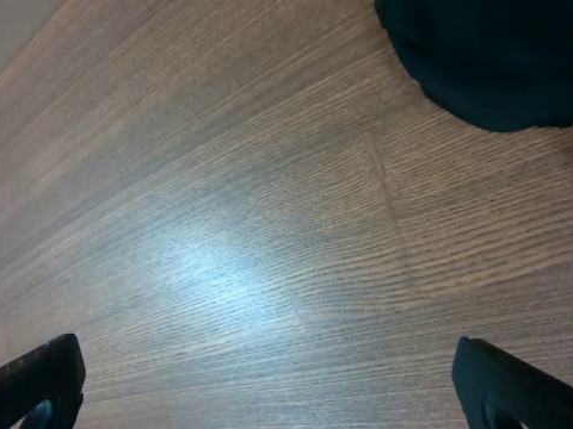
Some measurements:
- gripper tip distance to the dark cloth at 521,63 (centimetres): 16.6
